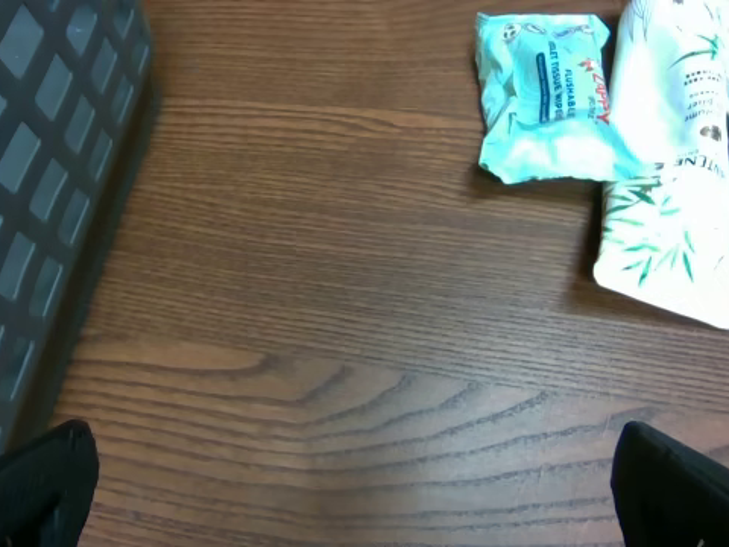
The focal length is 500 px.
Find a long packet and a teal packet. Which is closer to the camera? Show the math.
Long packet: at (664, 263), depth ≈ 22.5 cm
Teal packet: at (552, 139), depth ≈ 24.9 cm
Depths: 22.5 < 24.9
Closer: long packet
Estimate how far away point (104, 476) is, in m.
0.23
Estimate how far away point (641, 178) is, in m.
0.24
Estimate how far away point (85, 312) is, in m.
0.27
